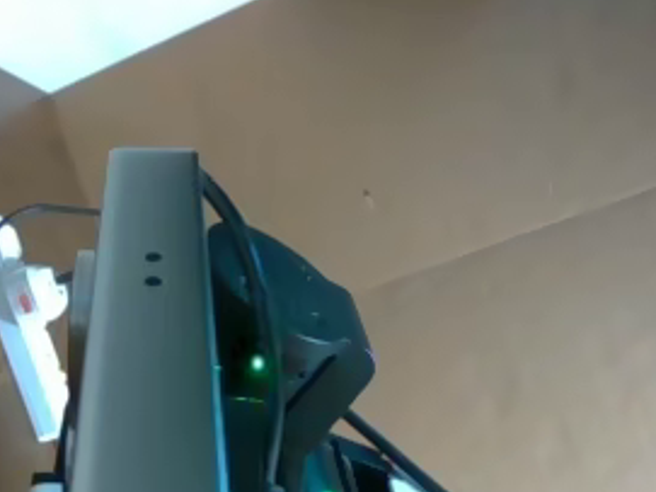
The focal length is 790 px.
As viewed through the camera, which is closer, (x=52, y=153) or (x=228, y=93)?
(x=52, y=153)

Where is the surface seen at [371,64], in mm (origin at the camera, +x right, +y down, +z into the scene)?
(49, -234, 1078)

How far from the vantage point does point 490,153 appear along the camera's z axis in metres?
1.07

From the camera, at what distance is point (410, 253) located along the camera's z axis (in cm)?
106.8

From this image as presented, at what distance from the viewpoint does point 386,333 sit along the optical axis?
1067 millimetres

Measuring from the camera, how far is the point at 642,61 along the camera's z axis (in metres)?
1.06

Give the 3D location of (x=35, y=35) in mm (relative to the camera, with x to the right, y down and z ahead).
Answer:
(-345, -250, 897)

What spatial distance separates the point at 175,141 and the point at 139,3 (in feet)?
0.70

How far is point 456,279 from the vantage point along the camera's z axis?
41.91 inches

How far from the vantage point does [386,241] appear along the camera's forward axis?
107.0cm

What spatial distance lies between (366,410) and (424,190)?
0.974 ft

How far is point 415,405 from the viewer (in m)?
1.06

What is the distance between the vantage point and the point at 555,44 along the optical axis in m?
1.07

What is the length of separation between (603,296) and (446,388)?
0.718 ft

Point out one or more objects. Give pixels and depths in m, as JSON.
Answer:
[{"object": "socket", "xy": [25, 330], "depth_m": 0.660}, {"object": "cardboard wall", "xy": [516, 139], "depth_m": 1.067}]

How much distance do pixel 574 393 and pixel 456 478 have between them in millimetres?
180
